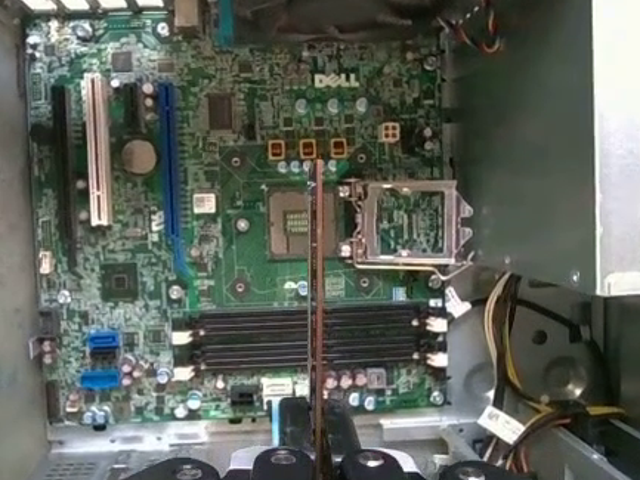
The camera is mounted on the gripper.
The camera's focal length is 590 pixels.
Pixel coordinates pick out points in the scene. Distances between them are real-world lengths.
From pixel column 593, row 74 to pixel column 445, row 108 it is 145 mm.
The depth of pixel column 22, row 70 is 324 mm.
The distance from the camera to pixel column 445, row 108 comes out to 361 mm.
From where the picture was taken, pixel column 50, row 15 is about 326 mm away.
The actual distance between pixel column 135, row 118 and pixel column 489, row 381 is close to 275 mm.
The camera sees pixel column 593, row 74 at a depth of 220 mm.
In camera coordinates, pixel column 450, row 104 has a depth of 361 mm.
